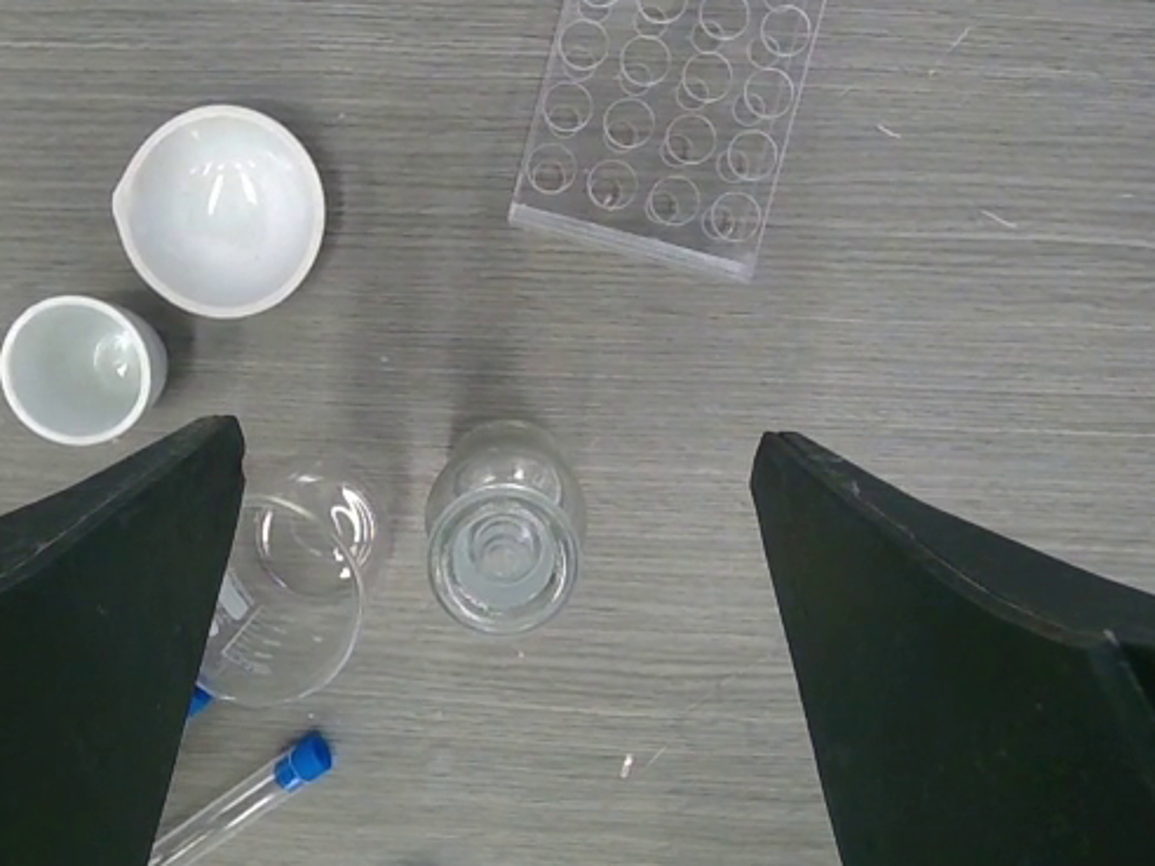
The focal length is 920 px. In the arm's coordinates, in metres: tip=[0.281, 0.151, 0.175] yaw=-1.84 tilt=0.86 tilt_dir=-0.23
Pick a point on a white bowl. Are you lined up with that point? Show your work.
White bowl: pixel (217, 207)
Going straight down, the gripper lands at: (519, 386)
Gap right in the image: about -0.096 m
Gap up in the image: about 0.057 m
Image right, in the arm's axes = (cos(yaw), sin(yaw)) = (cos(-1.84), sin(-1.84)) = (-0.266, -0.964)
Image up, in the arm's axes = (-sin(yaw), cos(yaw)) = (0.964, -0.266)
Move = gap right * image right + gap up * image up = -0.096 * (-0.266, -0.964) + 0.057 * (0.964, -0.266) = (0.080, 0.077) m
New position = tip + move = (0.281, 0.151) + (0.080, 0.077) = (0.361, 0.228) m
Distance to move = sqrt(0.080^2 + 0.077^2) = 0.111 m
Lined up (within 0.02 m)? 0.111 >= 0.02, so no
